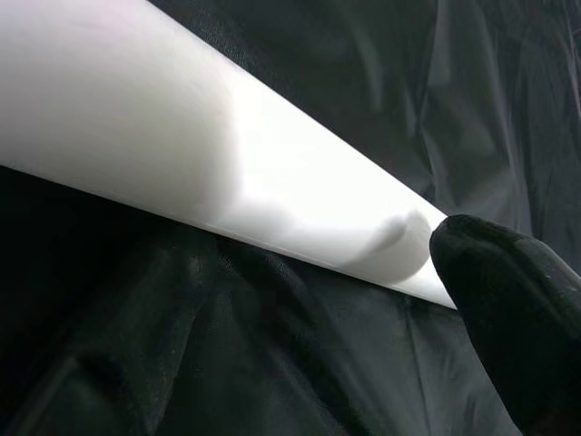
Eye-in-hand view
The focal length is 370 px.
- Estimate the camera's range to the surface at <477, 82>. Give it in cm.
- 20.1cm from the camera.
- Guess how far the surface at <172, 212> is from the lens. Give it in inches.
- Estimated at 2.9in.
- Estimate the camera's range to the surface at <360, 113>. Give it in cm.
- That's 13.7cm.
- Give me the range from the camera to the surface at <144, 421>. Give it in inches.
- About 2.4in from the camera.
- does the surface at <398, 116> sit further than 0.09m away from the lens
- Yes.
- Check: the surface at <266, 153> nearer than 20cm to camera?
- Yes.
